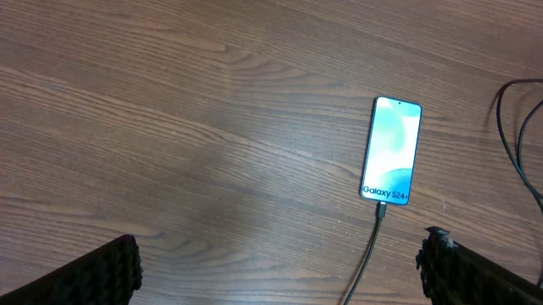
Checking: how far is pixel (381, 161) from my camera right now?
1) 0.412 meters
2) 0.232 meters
1

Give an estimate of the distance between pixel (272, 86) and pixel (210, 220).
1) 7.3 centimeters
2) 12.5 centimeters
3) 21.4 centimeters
3

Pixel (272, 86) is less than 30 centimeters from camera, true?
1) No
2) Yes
1

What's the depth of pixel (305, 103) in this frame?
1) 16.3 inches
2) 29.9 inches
1

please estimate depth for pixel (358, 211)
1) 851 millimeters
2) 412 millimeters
2

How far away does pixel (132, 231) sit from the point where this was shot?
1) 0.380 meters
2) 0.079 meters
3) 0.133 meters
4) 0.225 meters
1

